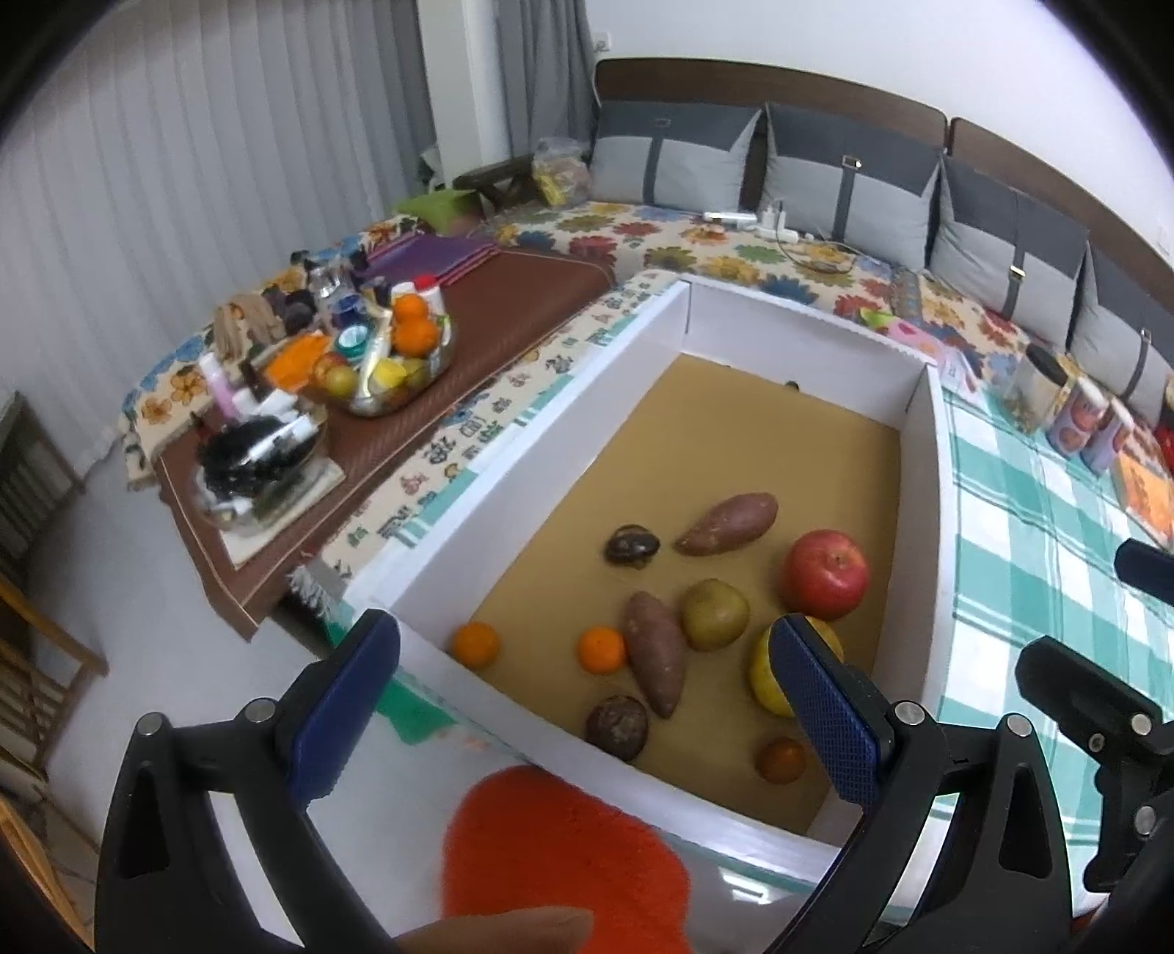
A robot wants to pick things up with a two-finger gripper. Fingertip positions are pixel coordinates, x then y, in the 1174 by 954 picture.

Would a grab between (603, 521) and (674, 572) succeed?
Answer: Yes

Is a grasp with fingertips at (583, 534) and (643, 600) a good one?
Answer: No

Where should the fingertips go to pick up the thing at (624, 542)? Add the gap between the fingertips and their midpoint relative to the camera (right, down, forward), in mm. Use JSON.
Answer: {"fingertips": [[591, 550], [671, 555]], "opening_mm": 62, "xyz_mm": [39, 52, 350]}

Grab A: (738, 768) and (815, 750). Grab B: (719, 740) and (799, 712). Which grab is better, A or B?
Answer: A

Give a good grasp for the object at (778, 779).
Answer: [[770, 726], [787, 798]]

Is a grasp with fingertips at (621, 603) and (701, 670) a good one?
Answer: Yes

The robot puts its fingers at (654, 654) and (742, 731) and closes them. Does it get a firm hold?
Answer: No

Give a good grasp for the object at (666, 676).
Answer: [[616, 602], [705, 673]]

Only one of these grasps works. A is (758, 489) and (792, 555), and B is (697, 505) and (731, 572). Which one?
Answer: B

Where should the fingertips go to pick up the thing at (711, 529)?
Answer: [[686, 525], [751, 557]]

